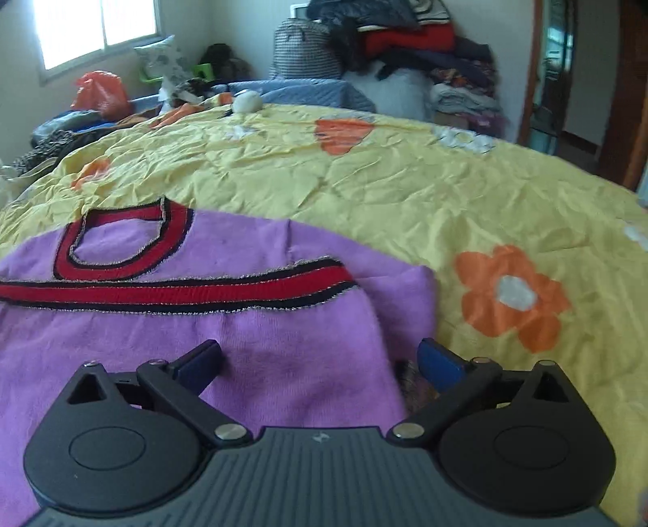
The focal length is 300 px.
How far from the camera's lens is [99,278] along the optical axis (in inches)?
7.95

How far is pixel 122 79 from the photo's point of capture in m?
1.52

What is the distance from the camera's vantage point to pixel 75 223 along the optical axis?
10.41 inches

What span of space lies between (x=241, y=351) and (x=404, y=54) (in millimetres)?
1833

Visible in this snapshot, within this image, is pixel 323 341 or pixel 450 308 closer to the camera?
pixel 323 341

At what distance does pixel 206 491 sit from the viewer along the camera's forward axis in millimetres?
38

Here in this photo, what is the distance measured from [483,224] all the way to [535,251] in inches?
2.12

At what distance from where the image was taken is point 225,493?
38 millimetres

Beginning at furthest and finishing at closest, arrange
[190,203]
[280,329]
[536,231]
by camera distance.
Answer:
[190,203] → [536,231] → [280,329]

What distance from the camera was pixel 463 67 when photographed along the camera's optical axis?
4.279 feet

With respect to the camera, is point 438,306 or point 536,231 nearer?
point 438,306

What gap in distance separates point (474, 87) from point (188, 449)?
1.93 m

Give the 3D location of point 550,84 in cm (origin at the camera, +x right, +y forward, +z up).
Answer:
(268.1, 227.4, 222.2)

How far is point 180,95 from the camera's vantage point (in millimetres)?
641

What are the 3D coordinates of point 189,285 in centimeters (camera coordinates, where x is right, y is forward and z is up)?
(-9.0, 19.2, -0.8)

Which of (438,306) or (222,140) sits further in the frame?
(222,140)

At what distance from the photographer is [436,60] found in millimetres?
1314

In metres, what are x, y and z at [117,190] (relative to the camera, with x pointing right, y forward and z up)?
(-0.265, 0.317, 0.106)

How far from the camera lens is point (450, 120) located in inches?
60.01

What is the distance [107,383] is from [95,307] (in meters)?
0.15

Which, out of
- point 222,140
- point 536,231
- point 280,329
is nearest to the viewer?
point 280,329

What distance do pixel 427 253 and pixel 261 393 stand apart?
0.501ft

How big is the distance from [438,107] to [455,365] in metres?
1.82
